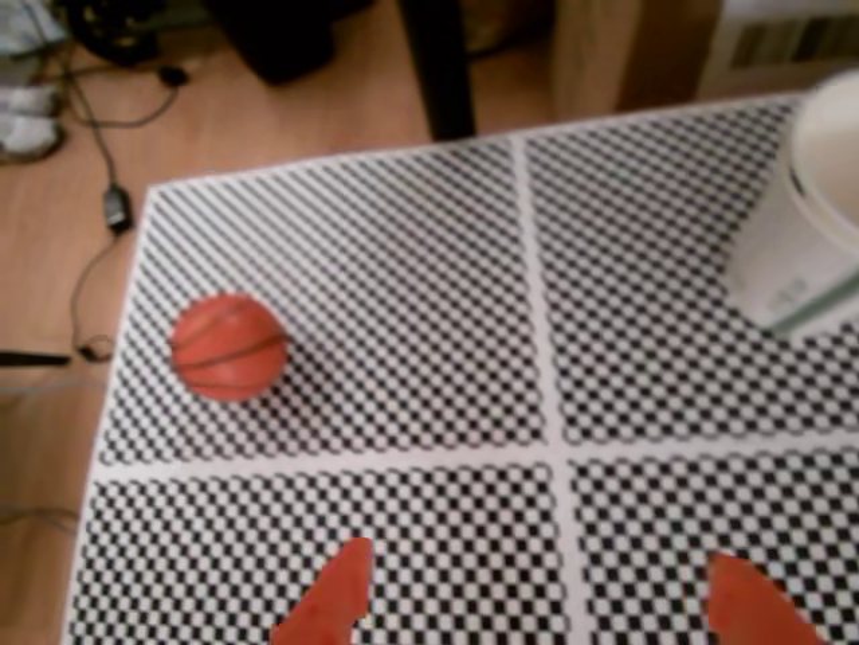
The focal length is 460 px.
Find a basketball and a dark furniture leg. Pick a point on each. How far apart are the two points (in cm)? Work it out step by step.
Basketball: at (230, 347), depth ≈ 23.2 cm
Dark furniture leg: at (436, 69), depth ≈ 27.9 cm
Difference in the image plane ≈ 19.4 cm
Depth difference = 27.9 - 23.2 = 4.7 cm
Straight-line distance = √(difference in the image plane² + depth difference²) = √(19.4² + 4.7²) = 20.0 cm
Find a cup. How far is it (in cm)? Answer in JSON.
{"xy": [812, 217], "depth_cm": 17.8}
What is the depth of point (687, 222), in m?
0.275
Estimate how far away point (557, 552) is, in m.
0.231
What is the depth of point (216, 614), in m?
0.242
